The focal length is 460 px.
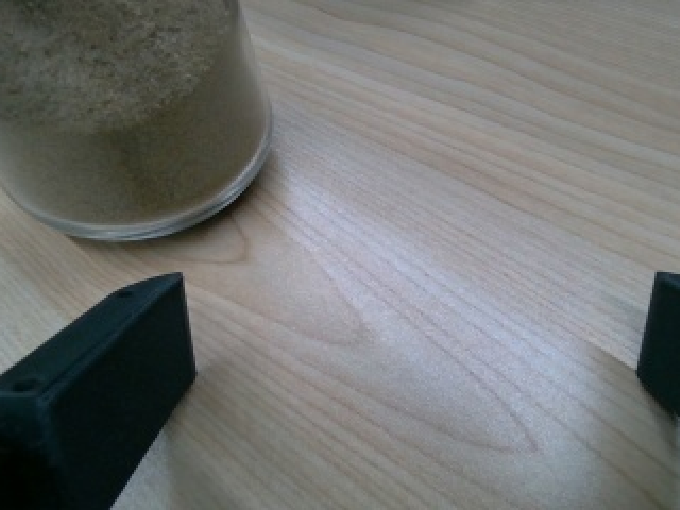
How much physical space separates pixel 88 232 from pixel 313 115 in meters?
0.09

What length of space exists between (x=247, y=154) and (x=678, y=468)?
0.14m

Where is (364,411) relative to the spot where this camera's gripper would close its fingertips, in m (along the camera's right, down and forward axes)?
(-0.010, 0.032, 0.003)

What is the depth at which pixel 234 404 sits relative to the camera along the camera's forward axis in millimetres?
118

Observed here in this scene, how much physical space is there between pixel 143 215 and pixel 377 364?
79mm

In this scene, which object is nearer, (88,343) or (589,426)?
(88,343)

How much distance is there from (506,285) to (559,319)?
0.02 m

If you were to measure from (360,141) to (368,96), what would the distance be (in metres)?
0.03

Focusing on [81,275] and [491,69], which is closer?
[81,275]

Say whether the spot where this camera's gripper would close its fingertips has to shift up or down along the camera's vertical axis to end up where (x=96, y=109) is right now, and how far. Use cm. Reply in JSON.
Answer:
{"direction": "up", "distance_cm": 4.1}

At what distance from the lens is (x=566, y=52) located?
204mm

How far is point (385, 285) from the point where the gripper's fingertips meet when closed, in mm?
24

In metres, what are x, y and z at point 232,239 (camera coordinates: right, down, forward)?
(-0.034, -0.005, 0.150)

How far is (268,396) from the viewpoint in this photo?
118 mm

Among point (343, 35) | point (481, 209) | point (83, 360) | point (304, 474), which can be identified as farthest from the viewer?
point (343, 35)

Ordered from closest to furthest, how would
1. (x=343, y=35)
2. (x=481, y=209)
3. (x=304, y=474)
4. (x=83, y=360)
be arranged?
(x=83, y=360) → (x=304, y=474) → (x=481, y=209) → (x=343, y=35)

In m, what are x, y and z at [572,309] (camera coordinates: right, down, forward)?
(0.066, 0.015, 0.127)

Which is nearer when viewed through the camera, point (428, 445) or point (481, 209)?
point (428, 445)

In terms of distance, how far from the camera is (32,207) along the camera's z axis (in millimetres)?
137

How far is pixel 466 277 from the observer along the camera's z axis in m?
0.14

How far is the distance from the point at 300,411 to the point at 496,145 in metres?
0.12

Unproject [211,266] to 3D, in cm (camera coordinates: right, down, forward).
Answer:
(-3.9, 0.4, 14.4)

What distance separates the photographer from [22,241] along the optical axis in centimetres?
15.4

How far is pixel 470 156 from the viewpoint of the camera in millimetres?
166

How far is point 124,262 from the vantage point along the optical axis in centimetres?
14.7

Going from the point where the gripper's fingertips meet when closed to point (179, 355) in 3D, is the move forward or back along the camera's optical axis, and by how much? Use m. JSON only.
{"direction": "back", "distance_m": 0.024}

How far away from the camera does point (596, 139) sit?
0.551ft
